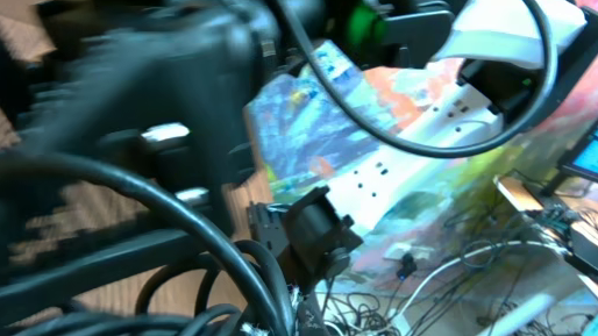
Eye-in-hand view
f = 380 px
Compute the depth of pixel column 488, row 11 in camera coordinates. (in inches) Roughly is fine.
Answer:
11in.
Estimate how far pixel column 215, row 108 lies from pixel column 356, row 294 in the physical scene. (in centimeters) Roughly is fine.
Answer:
187cm.
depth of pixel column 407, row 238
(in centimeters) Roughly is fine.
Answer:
161cm.
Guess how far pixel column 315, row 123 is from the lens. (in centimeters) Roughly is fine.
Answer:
109cm.
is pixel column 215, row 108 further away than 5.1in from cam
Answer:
No.
